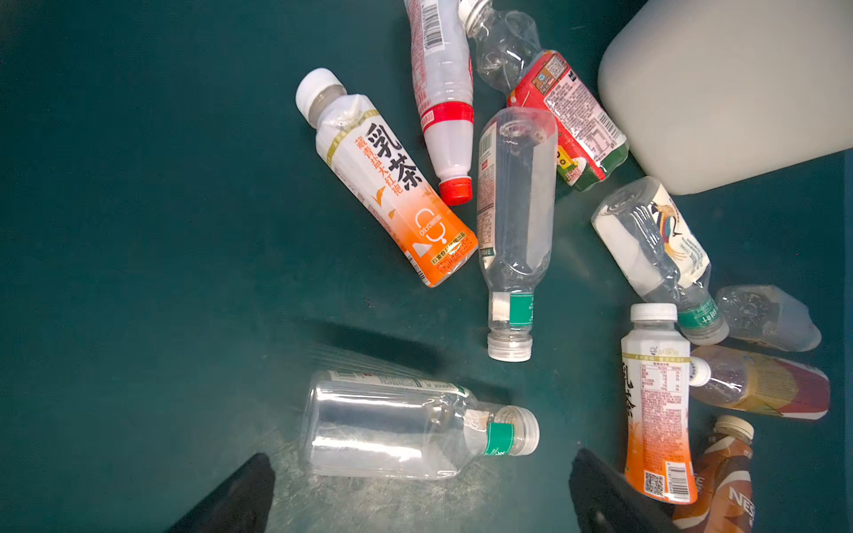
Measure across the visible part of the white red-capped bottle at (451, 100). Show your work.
Actual size ≈ 4.8 cm
Opposite edges: (417, 104), (472, 98)
Size in pixels = sqrt((472 - 417)^2 + (104 - 98)^2) = 55 px
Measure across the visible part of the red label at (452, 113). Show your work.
Actual size ≈ 4.7 cm
Opposite edges: (420, 119), (472, 110)
Size in pixels = sqrt((472 - 420)^2 + (119 - 110)^2) = 53 px
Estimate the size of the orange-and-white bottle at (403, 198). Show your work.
Actual size ≈ 18.6 cm
Opposite edges: (304, 78), (459, 267)
Size in pixels = sqrt((459 - 304)^2 + (267 - 78)^2) = 244 px
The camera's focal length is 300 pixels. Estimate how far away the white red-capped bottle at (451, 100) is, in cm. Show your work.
Distance = focal length * actual size / size in pixels = 300 * 4.8 / 55 = 26.2 cm
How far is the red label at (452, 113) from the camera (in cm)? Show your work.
Distance = focal length * actual size / size in pixels = 300 * 4.7 / 53 = 26.6 cm
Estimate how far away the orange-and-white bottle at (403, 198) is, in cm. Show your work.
Distance = focal length * actual size / size in pixels = 300 * 18.6 / 244 = 22.9 cm
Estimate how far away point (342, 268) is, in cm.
26.9
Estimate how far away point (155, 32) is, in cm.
24.2
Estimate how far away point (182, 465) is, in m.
0.23
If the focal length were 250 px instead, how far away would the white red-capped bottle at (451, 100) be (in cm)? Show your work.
Distance = focal length * actual size / size in pixels = 250 * 4.8 / 55 = 21.8 cm
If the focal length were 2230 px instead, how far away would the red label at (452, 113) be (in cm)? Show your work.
Distance = focal length * actual size / size in pixels = 2230 * 4.7 / 53 = 197.8 cm
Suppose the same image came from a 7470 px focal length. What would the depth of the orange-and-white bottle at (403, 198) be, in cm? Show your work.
Distance = focal length * actual size / size in pixels = 7470 * 18.6 / 244 = 569.4 cm
